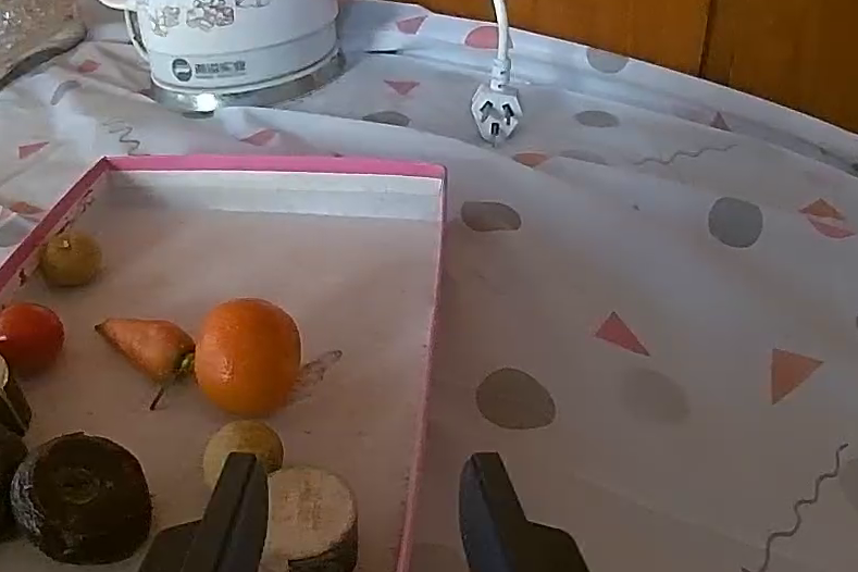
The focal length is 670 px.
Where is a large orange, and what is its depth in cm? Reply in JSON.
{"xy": [249, 355], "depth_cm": 21.6}
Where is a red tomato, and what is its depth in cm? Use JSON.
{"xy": [28, 335], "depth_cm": 24.1}
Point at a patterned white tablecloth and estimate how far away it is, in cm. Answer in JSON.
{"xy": [756, 316], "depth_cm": 27.2}
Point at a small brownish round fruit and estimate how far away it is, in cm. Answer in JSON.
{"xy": [70, 258], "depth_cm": 28.4}
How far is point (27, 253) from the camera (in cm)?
27.8
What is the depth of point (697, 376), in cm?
24.7
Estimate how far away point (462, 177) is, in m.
0.346
